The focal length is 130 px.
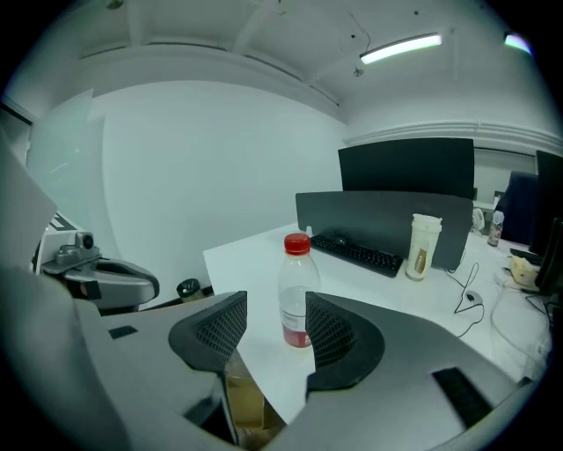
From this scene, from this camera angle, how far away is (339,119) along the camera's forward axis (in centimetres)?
245.8

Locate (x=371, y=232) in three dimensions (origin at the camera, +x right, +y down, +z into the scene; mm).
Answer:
(374, 22, 481)

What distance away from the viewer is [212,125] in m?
1.126

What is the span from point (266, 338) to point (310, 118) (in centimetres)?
277.0

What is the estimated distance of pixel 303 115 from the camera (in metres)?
1.814

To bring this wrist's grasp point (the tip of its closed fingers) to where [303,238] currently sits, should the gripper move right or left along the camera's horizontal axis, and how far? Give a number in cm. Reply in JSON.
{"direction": "right", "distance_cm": 3.7}

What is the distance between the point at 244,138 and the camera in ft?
4.442

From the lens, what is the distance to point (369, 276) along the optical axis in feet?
1.219

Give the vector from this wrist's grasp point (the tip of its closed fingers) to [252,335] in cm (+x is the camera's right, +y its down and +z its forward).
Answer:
(-5.4, 19.1, 14.0)

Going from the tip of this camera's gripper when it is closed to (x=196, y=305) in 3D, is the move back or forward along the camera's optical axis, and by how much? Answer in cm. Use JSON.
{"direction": "back", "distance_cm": 4.5}

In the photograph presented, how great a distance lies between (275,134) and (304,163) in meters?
0.626

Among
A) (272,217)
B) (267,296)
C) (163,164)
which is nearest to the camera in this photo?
(267,296)

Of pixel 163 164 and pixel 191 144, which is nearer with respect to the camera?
pixel 163 164

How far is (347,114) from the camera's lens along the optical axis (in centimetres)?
246.5

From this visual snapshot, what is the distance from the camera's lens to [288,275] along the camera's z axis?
16.4 cm

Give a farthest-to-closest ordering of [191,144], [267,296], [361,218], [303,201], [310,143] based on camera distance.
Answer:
1. [310,143]
2. [191,144]
3. [303,201]
4. [361,218]
5. [267,296]

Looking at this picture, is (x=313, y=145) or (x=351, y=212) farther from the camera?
(x=313, y=145)

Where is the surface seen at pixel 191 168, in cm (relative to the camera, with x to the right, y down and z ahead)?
(-87.3, -57.0, 110.5)

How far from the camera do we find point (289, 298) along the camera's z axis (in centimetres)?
16.1

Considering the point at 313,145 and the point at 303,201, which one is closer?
the point at 303,201

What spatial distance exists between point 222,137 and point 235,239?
114.4 cm

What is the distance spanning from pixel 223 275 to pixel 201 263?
1.051 metres

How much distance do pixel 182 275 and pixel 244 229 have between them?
869 millimetres

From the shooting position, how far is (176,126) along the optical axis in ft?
3.039

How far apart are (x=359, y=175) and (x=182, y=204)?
1.443 m

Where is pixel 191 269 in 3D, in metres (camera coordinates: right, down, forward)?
(-0.956, 0.457, 1.242)

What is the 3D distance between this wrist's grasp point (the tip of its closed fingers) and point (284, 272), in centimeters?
6.5
